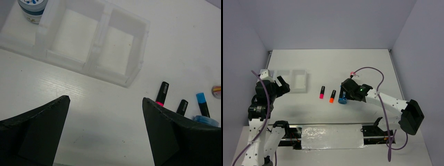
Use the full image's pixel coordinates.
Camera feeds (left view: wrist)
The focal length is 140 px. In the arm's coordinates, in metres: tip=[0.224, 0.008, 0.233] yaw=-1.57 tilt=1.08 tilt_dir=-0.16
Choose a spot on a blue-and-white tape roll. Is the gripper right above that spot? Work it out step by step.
Blue-and-white tape roll: at (33, 7)
Where the gripper would land: (83, 104)
Error right in the picture ≈ -0.127 m
Error up in the picture ≈ 0.203 m
Picture right, in the arm's axes = (cos(yaw), sin(yaw)) = (cos(-1.57), sin(-1.57)) = (0.001, -1.000)
Picture up, in the arm's axes = (-sin(yaw), cos(yaw)) = (1.000, 0.001)
Move = error right * picture right + error up * picture up = -0.127 * (0.001, -1.000) + 0.203 * (1.000, 0.001) = (0.203, 0.127) m
New position = tip + move = (0.224, 0.008) + (0.203, 0.127) = (0.427, 0.135) m
Distance to move = sqrt(0.203^2 + 0.127^2) = 0.239 m
Lined up (within 0.02 m)? 0.239 >= 0.02, so no
